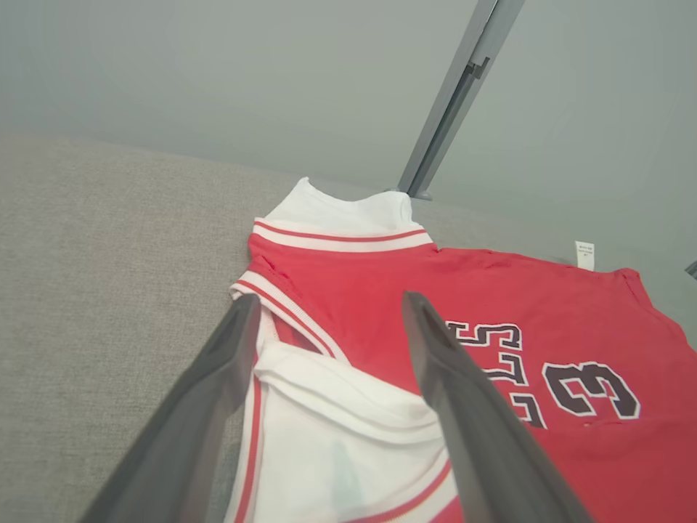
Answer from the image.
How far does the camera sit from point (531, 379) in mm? 238
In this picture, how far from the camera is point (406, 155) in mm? 699
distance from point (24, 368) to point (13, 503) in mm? 60
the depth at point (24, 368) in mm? 154
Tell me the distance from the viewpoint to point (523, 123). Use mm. 691
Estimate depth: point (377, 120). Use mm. 641
